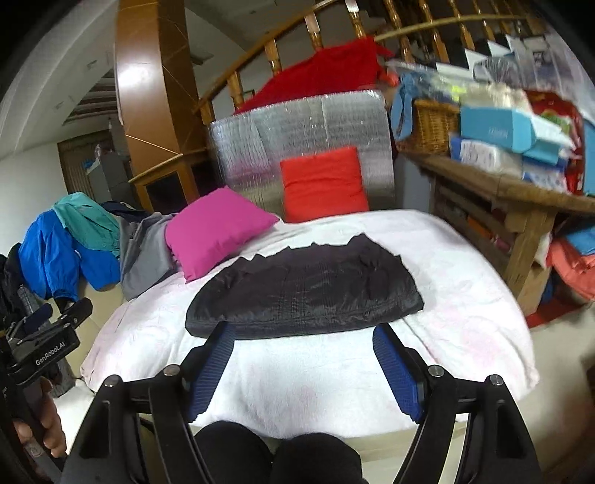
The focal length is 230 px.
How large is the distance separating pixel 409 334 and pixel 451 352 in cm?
9.5

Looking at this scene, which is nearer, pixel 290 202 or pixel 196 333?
pixel 196 333

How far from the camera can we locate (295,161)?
113.0 centimetres

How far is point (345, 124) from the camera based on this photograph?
3.313 ft

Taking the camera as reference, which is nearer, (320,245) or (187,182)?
(320,245)

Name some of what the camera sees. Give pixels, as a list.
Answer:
- wooden shelf (517,193)

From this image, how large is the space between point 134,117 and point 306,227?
1.183 metres

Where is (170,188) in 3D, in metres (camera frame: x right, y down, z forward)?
(-0.728, -0.409, 1.078)

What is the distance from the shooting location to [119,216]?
0.793 m

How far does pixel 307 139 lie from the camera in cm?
108.8

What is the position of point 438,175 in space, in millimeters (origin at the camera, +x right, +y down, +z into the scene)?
(757, -474, 1026)

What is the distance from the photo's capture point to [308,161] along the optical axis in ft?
3.642

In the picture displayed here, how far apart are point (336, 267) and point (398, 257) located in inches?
6.13

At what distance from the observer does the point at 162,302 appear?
26.13 inches

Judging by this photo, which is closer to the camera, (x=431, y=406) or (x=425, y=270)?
(x=431, y=406)

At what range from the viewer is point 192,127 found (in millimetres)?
1049

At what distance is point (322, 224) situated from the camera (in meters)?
0.912

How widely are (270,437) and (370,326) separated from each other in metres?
0.284
